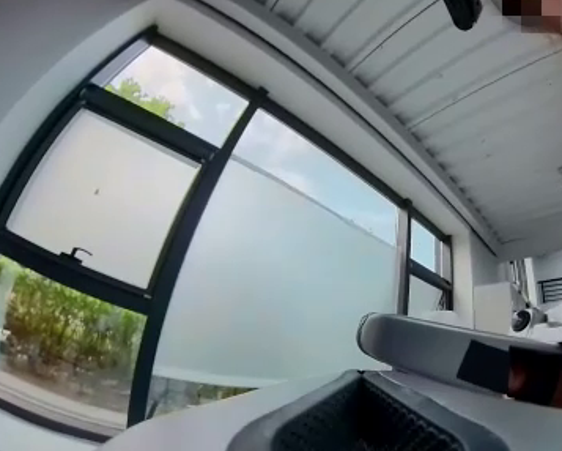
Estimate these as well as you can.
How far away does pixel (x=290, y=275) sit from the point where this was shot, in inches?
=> 59.4 in
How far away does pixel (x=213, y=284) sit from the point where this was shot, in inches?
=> 50.7 in
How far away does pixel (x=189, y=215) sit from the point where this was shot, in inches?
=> 49.2 in
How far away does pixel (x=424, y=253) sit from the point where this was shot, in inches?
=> 92.2 in
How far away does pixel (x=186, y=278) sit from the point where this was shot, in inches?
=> 48.7 in
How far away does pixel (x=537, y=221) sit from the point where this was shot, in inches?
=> 81.7 in
